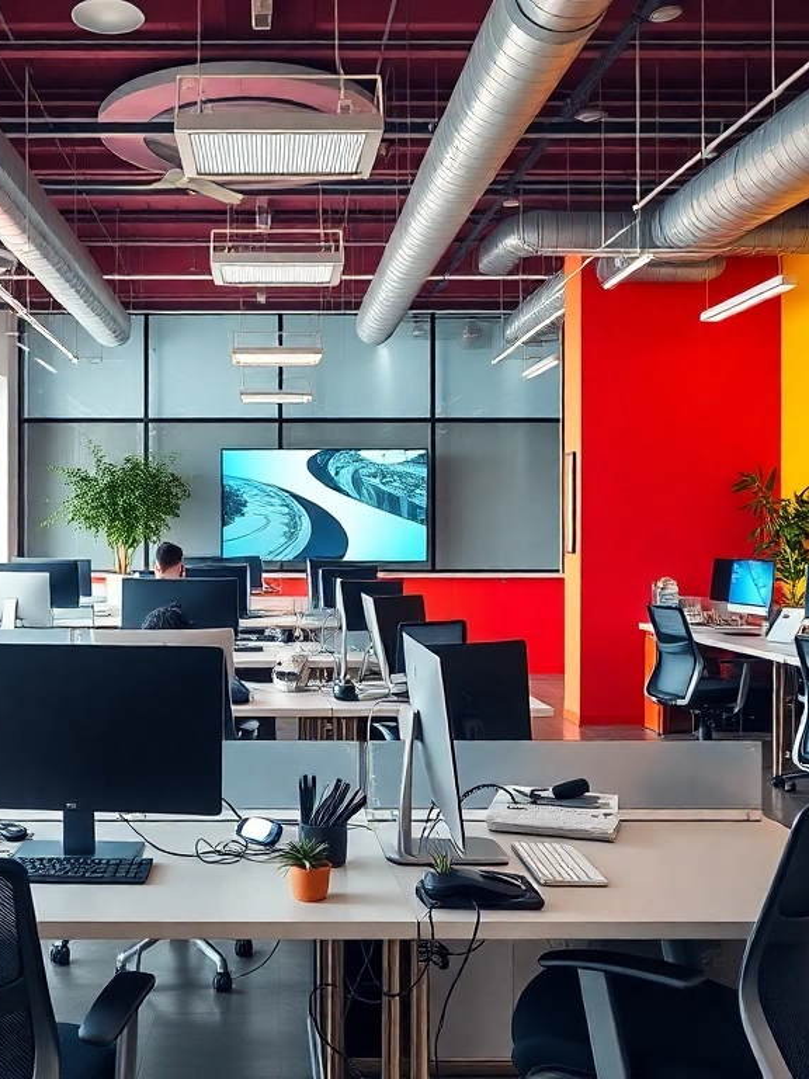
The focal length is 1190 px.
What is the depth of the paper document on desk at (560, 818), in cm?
296.9
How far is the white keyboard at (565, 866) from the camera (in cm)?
260.0
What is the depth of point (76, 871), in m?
2.547
